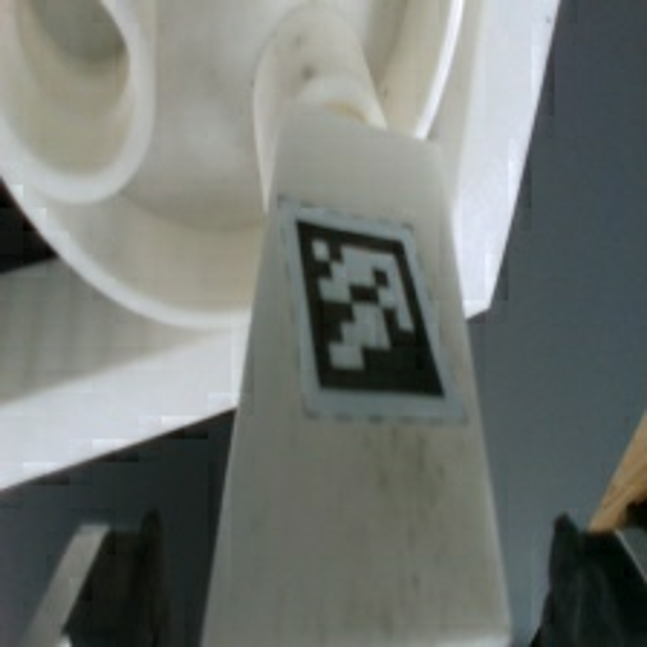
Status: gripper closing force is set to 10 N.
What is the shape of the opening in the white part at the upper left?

Round

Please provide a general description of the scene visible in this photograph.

A long, pale bar bearing a printed black-and-white marker extends through the middle of the view. Behind it is a white object with rounded, hollow features, set against a dark grey surface. Dark gripper fingers are partly visible at the lower left and lower right.

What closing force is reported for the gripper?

10 N

Pixel (96, 478): more than 0.4 meters from the lens or not? Return a boolean.

false

I'd like to know the distance between pixel (558, 252) and the point near (116, 174). (Unit: m) Digits only.

0.172

Give me the range from the camera to the point near (116, 174). (Unit: m) Digits only.

0.099

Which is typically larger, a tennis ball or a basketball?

A basketball is typically larger than a tennis ball.

